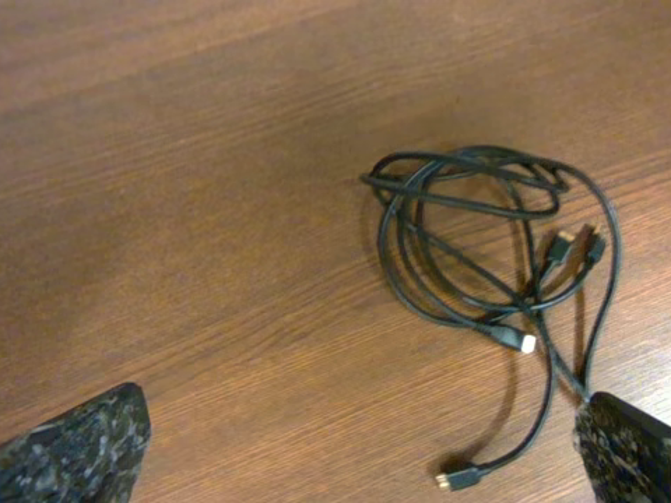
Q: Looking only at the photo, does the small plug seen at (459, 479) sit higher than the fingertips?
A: no
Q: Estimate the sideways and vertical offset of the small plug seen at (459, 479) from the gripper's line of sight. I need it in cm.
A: right by 5.7, then down by 19.5
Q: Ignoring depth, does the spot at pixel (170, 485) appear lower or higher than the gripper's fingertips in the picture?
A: lower
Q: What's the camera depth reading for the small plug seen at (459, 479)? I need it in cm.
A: 29.9
